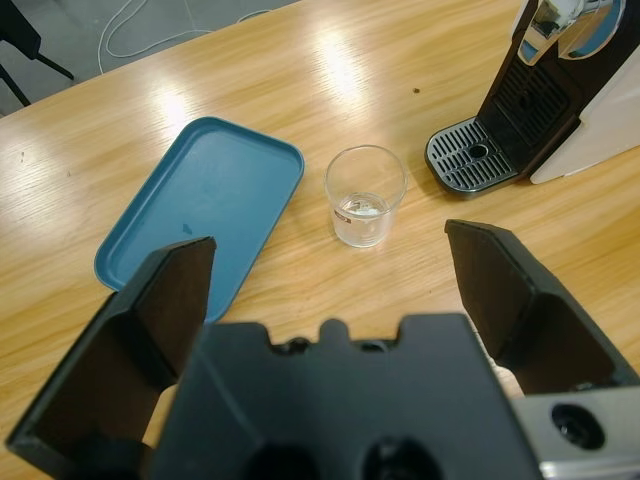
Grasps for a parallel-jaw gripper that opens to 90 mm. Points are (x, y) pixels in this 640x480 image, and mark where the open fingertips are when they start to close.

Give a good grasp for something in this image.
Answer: [[148, 167], [174, 180]]

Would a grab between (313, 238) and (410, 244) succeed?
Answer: No

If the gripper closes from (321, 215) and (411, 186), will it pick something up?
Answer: Yes

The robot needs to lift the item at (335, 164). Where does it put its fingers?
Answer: [[317, 190], [413, 195]]

